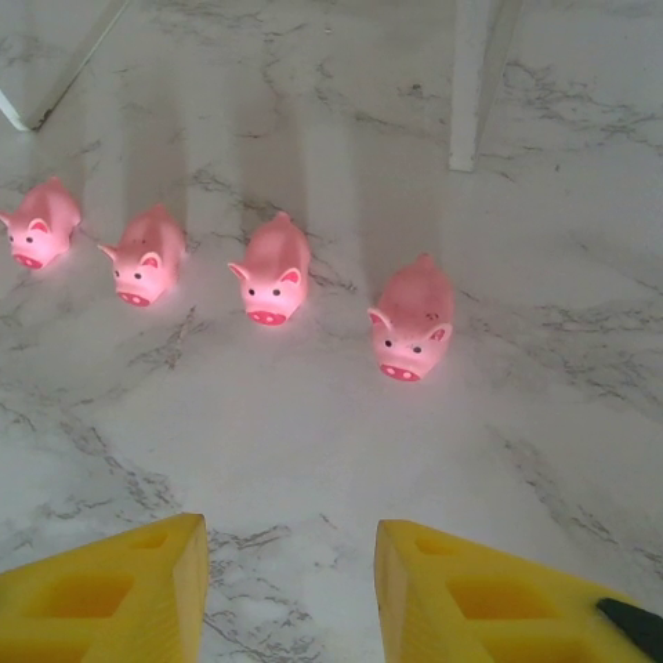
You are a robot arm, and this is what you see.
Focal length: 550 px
Input: Give the lateral move that would center the gripper on the pink toy at (410, 321).
A: right: 2 inches B: left: 2 inches
Output: A
Input: What's the along-axis gap between the gripper tips and the pink pig at (272, 272)?
A: 6 inches B: 1 inch C: 13 inches D: 3 inches
Output: A
Input: How far should I advance the hand so its fingertips are level with the pink toy at (410, 321)?
A: 23 inches B: 2 inches C: 11 inches D: 5 inches
Output: D
